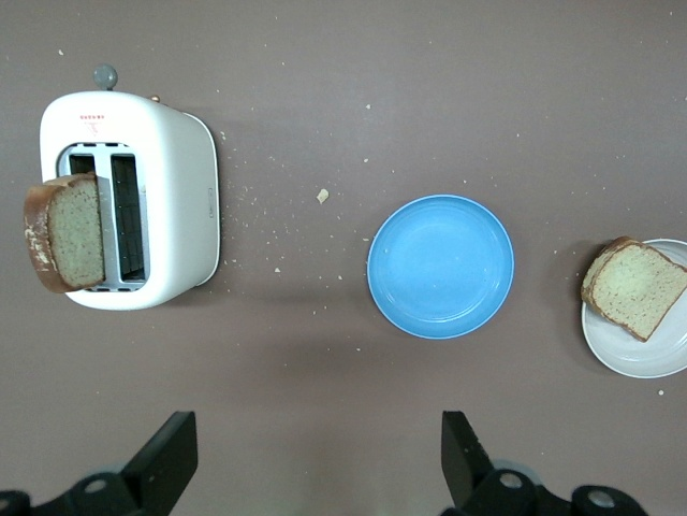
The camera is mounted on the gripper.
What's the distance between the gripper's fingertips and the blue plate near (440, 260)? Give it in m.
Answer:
about 0.441 m
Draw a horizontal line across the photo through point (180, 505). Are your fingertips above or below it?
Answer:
above
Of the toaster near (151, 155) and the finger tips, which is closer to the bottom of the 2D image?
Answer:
the finger tips
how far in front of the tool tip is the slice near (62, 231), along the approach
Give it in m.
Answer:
about 0.206 m
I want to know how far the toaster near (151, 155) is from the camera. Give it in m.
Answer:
about 0.407 m
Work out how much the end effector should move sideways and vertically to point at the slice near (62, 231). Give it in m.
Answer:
left: 0.241 m and up: 0.072 m
